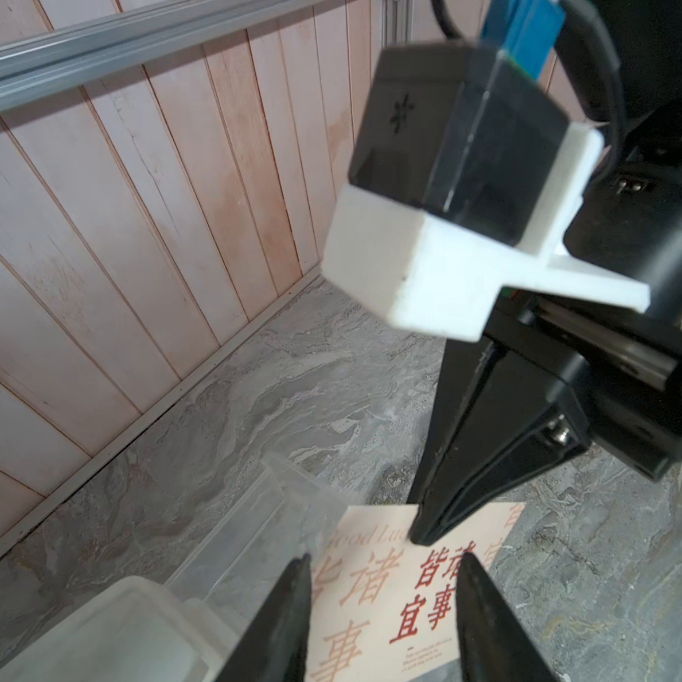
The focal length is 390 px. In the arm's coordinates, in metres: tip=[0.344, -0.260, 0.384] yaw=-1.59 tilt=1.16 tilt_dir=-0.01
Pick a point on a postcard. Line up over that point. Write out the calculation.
Postcard: at (372, 601)
Spot straight below the gripper: (386, 605)
Error right in the image ≈ -0.005 m
Error up in the image ≈ 0.001 m
Image right, in the arm's axes = (cos(yaw), sin(yaw)) = (cos(-1.59), sin(-1.59)) = (-0.019, -1.000)
Image up, in the arm's axes = (-sin(yaw), cos(yaw)) = (1.000, -0.019)
Move = error right × image right + error up × image up = -0.005 × (-0.019, -1.000) + 0.001 × (1.000, -0.019) = (0.001, 0.005) m
Goal = tip + move = (0.344, -0.260) + (0.001, 0.005) = (0.345, -0.255) m
Distance to move = √(0.001² + 0.005²) = 0.005 m
Lined up before moving (within 0.02 m)? 0.005 < 0.02, so yes
